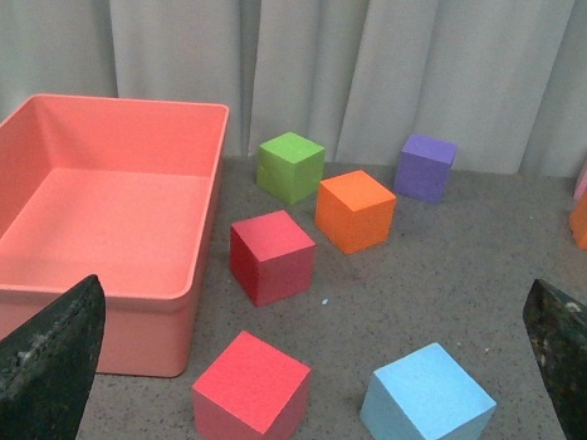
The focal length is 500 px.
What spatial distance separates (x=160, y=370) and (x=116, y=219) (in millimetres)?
232

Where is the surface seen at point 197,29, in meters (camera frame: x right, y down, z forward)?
(-0.121, -0.241, 0.619)

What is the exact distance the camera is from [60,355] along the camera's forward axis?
0.260 feet

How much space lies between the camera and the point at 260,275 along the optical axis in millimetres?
454

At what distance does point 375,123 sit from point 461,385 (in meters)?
0.42

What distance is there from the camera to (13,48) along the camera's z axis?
0.65m

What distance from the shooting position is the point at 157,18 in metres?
0.61

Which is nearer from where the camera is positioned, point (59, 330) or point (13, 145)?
point (59, 330)

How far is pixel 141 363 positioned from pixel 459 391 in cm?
23.5

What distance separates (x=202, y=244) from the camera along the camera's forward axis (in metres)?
0.41

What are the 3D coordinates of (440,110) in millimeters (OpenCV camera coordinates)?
(203, -152, 701)

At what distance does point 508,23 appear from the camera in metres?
0.62

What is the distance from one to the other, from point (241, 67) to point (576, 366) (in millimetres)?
631

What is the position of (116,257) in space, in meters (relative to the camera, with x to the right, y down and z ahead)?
(-0.186, 0.039, 0.517)

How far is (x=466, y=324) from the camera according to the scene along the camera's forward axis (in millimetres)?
486

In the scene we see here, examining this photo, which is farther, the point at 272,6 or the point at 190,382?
the point at 272,6

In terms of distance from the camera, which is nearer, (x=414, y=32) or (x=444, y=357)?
(x=444, y=357)

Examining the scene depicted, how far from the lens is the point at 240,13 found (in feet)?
2.04

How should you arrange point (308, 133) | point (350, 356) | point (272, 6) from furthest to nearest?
1. point (308, 133)
2. point (272, 6)
3. point (350, 356)

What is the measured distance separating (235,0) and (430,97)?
292 mm

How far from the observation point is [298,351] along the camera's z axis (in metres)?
0.44

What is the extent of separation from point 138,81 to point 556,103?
56.9cm

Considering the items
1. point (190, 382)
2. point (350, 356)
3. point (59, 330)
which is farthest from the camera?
point (350, 356)
